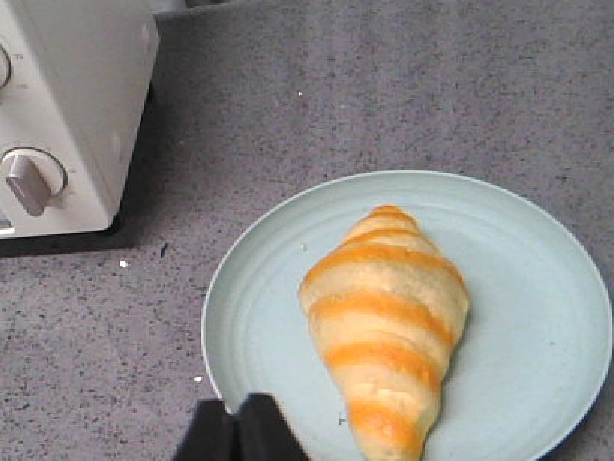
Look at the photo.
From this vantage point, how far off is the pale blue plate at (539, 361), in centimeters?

The pale blue plate at (539, 361) sits about 37.0cm away.

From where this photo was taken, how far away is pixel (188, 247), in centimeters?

It's about 46.1cm away.

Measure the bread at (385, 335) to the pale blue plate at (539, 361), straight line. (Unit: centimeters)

That's roughly 8.2cm.

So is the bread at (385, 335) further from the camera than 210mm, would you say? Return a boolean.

True

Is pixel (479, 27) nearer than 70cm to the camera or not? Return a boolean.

True

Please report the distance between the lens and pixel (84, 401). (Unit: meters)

It's about 0.390m away.

